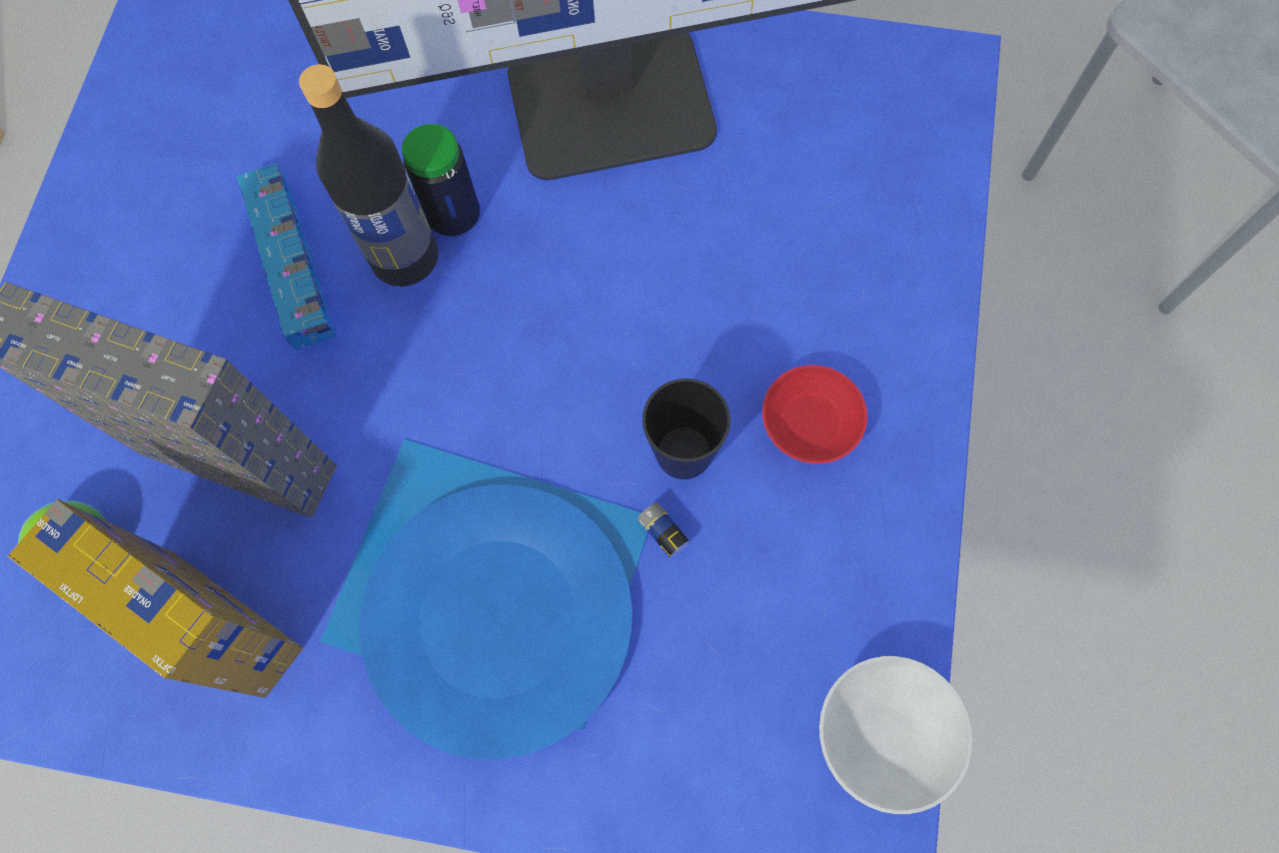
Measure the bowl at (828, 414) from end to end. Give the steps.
Physical span ≈ 10.4 cm
Edges: (762, 414), (866, 414)
Apparent span = 866 - 762 = 104 px
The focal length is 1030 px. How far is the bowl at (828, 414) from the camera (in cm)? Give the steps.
Distance = focal length * physical span / apparent span = 1030 * 10.4 / 104 = 103.0 cm
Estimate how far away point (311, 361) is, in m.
1.092
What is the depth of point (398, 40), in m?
1.014
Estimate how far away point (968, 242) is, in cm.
112.3
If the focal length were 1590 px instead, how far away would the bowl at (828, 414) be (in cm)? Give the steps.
Distance = focal length * physical span / apparent span = 1590 * 10.4 / 104 = 159.0 cm
